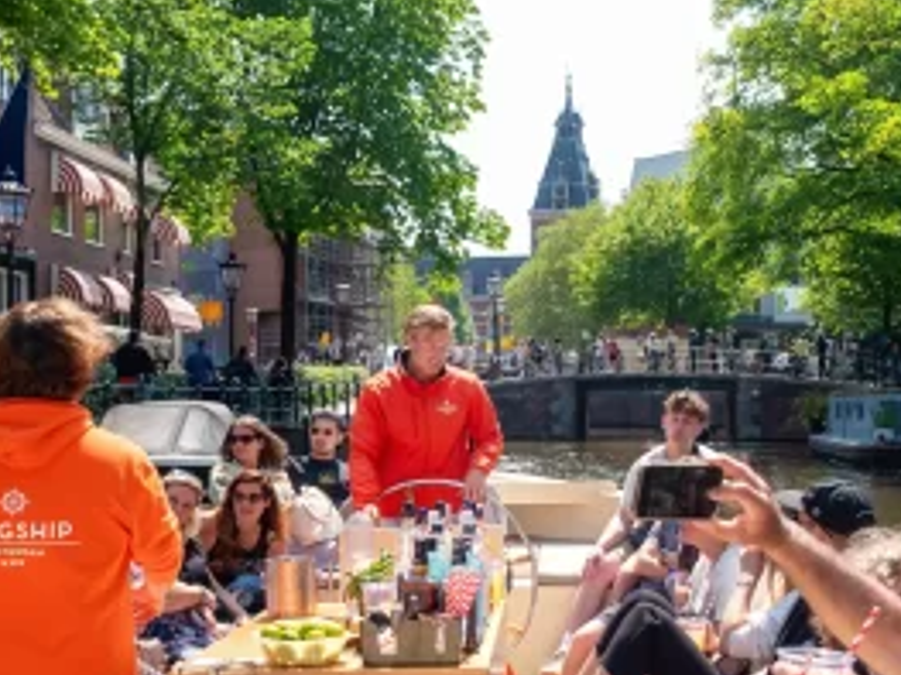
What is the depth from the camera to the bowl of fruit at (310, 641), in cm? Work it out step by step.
Edges: (259, 642), (350, 635)
Physical span across the line of sight ≈ 20.1 cm
Span in the image = √((350 - 259)² + (642 - 635)²) = 91 px
Focal length ≈ 1460 px
Distance = focal length × physical span / span in the image = 1460 × 20.1 / 91 = 322.5 cm
